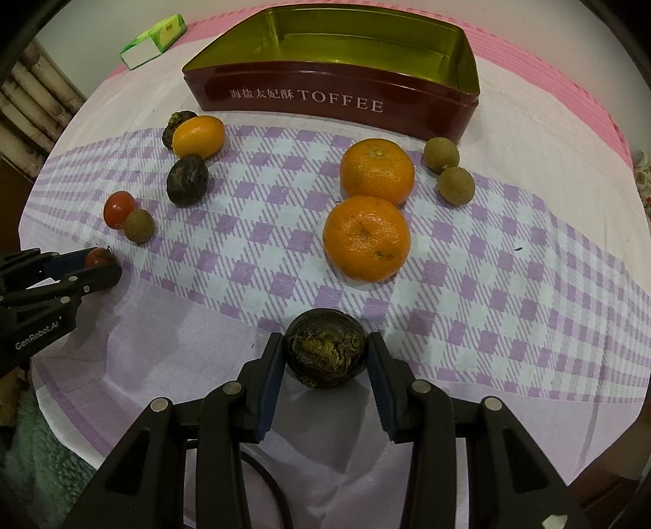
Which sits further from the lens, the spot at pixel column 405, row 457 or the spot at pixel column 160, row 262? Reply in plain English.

Farther: the spot at pixel column 160, row 262

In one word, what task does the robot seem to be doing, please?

Grasping

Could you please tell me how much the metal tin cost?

Sorry, I can't tell its price.

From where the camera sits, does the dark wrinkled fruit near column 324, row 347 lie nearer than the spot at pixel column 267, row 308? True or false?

True.

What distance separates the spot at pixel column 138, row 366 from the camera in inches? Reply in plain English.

Its depth is about 5.3 in.

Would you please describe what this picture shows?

Black gripper jaws are around a dark, round object on a table with a purple and white checked cloth, where various fruits, an open dark red tin and a small green and white box also sit, with another black gripper at the left.

